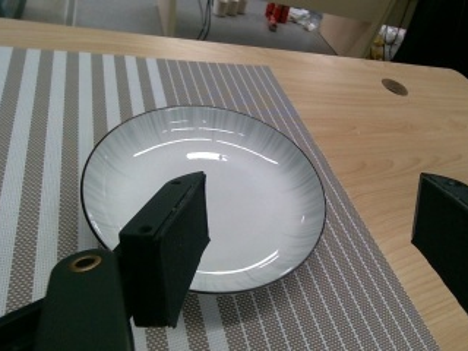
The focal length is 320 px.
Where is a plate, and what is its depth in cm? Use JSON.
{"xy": [266, 198], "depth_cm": 28.2}
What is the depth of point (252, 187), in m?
0.286
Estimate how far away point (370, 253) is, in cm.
27.6
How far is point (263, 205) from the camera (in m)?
0.276
